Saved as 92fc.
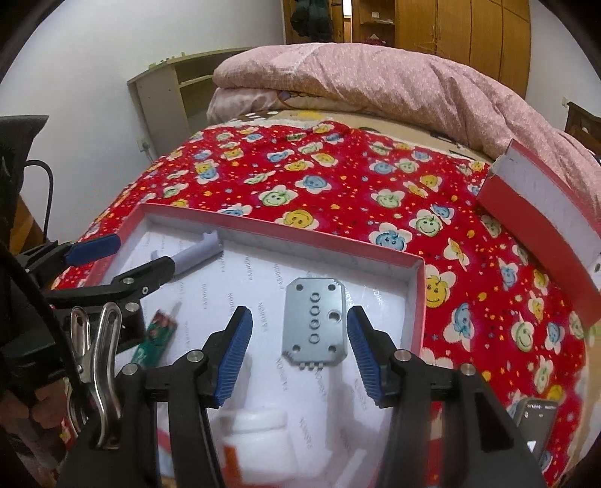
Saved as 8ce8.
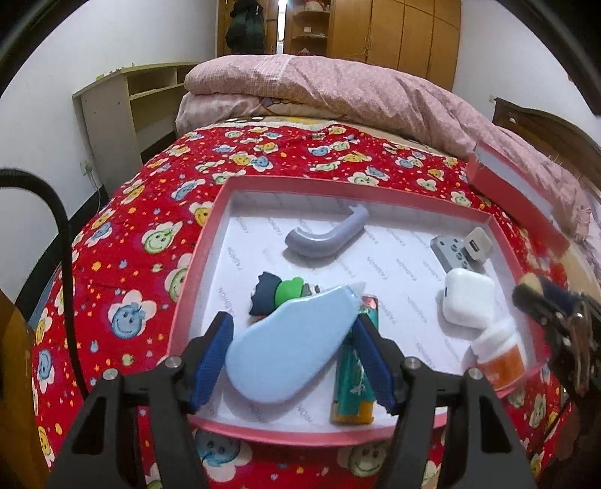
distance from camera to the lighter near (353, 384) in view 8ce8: 11 cm
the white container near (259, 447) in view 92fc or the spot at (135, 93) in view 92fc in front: The white container near (259, 447) in view 92fc
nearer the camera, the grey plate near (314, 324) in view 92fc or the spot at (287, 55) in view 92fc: The grey plate near (314, 324) in view 92fc
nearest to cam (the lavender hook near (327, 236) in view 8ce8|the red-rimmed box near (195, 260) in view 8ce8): The red-rimmed box
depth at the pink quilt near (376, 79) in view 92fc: 44 cm
